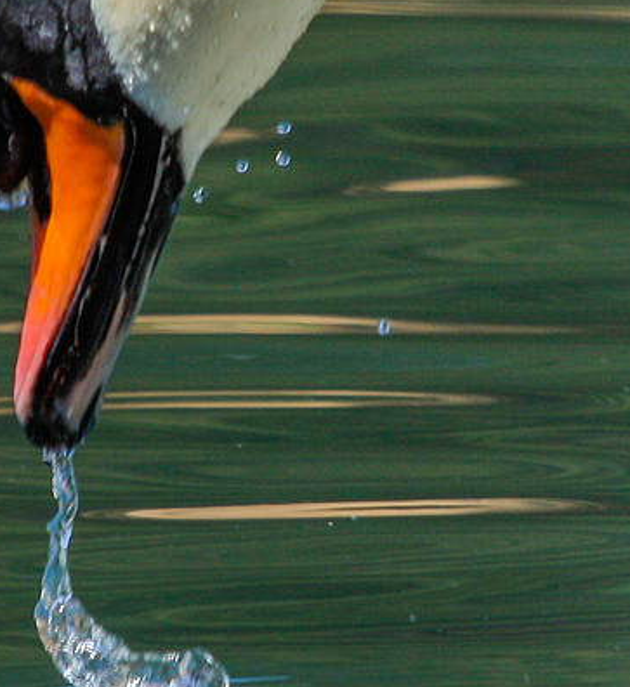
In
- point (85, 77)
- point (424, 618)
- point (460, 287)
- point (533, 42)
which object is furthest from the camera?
point (533, 42)

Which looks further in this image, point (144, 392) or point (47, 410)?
point (144, 392)

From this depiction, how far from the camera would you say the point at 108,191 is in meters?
8.40

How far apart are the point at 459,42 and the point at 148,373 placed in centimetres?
348

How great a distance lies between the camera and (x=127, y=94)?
8.29 metres

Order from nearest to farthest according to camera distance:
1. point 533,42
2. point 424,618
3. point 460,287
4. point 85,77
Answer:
point 85,77
point 424,618
point 460,287
point 533,42

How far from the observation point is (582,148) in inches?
570

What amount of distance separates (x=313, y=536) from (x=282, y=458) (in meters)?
0.58

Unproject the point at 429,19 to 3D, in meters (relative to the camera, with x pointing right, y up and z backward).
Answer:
(0.25, 0.72, -16.13)

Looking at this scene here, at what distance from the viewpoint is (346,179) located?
46.6ft

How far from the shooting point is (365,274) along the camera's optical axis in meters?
13.2

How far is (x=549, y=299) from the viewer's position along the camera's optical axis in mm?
12932

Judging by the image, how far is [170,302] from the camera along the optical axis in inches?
515

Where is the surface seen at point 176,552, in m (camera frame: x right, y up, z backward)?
(-0.21, -0.32, -11.01)

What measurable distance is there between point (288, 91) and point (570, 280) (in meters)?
2.28

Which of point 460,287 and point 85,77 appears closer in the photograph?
point 85,77

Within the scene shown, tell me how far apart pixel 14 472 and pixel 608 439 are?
3.16 feet

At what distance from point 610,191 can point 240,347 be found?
5.09 ft

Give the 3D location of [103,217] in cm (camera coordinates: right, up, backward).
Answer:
(-25, 15, -844)

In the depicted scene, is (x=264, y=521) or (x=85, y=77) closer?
(x=85, y=77)

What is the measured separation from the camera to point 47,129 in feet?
27.3

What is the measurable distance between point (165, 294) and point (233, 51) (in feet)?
15.9

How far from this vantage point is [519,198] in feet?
45.9
